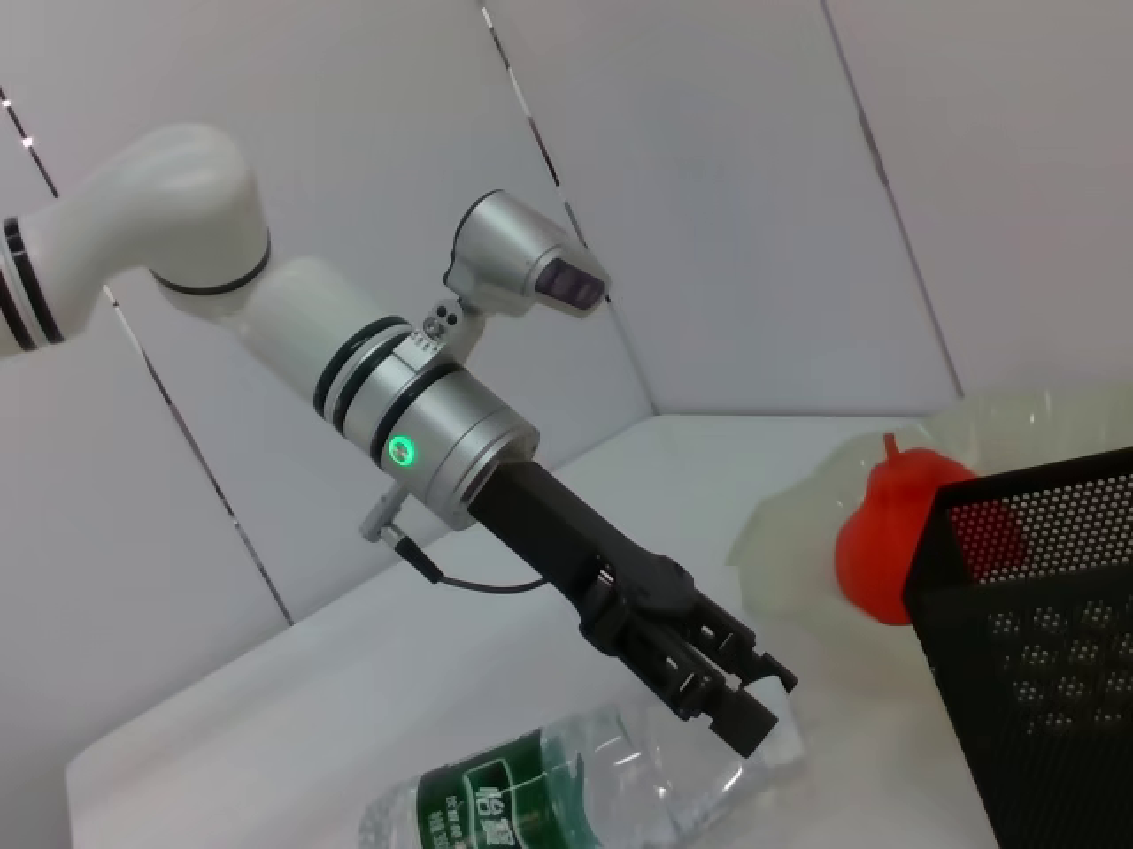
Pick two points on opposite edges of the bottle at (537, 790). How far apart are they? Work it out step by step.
Physical span ≈ 17.8 cm
Edge pixels: (363, 817), (800, 751)
Span in the image = √((800 - 363)² + (817 - 751)²) = 442 px
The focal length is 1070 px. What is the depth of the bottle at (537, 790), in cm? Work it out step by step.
Distance from the camera = focal length × physical span / span in the image = 1070 × 17.8 / 442 = 43.1 cm
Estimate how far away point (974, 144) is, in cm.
61.5
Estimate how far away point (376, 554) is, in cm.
96.2
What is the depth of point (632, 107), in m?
0.867
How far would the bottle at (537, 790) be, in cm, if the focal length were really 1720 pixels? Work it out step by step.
Distance from the camera = focal length × physical span / span in the image = 1720 × 17.8 / 442 = 69.3 cm
